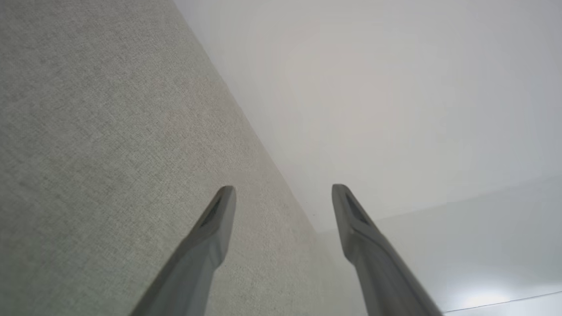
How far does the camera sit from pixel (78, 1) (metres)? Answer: About 0.187 m.
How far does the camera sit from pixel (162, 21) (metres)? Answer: About 0.282 m.
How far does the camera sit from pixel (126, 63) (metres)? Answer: About 0.210 m.
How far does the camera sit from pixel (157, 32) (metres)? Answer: About 0.264 m.
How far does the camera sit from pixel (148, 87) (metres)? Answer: About 0.223 m.
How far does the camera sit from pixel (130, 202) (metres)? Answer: About 0.174 m.
